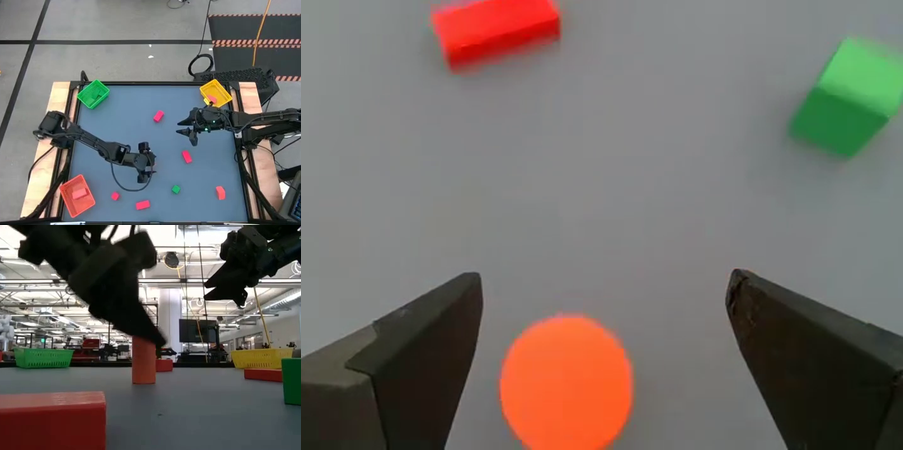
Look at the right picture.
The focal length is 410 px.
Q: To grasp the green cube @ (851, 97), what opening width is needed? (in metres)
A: That'd be about 0.030 metres.
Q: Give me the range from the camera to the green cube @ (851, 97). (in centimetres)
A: 15.6 centimetres.
